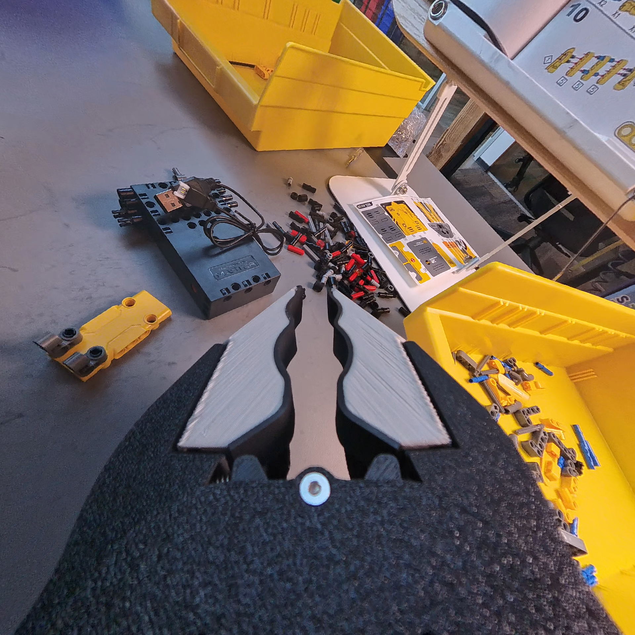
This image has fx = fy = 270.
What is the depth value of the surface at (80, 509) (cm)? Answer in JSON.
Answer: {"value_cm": 11.7}
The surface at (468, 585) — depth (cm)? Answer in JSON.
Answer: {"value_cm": 4.1}
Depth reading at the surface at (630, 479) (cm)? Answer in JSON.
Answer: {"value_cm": 27.6}
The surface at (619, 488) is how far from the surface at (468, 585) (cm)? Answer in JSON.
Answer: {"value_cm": 38.6}
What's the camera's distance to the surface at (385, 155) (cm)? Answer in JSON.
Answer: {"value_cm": 44.5}
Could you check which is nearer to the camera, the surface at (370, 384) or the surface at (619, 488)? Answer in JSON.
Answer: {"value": "surface at (370, 384)"}
